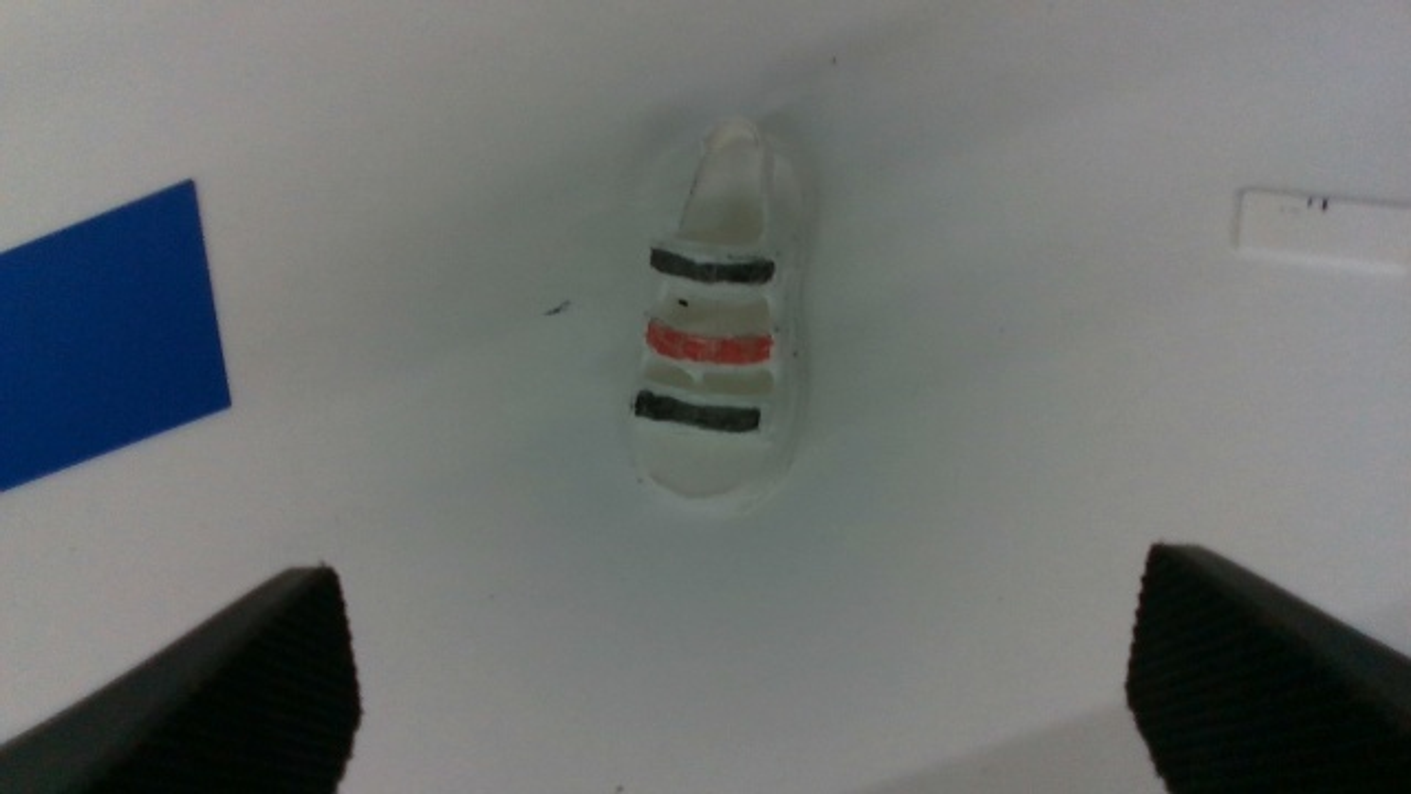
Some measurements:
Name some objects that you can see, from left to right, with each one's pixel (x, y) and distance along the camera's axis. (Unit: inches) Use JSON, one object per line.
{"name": "blue rectangular card", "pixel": [109, 329], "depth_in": 15.1}
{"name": "white plastic strip", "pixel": [1370, 237], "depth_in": 12.4}

